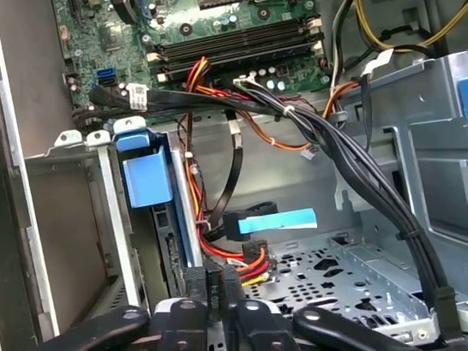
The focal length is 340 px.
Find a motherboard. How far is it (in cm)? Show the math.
Pixel: (145, 8)
Endpoints: (57, 24), (317, 8)
Size in the image = √((317 - 57)² + (24 - 8)²) = 260 px
Real size ≈ 24.7 cm
Distance = focal length × real size / size in the image = 340 × 24.7 / 260 = 32.3 cm
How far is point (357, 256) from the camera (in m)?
0.288
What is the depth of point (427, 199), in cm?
21.5
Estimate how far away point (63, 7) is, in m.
0.325
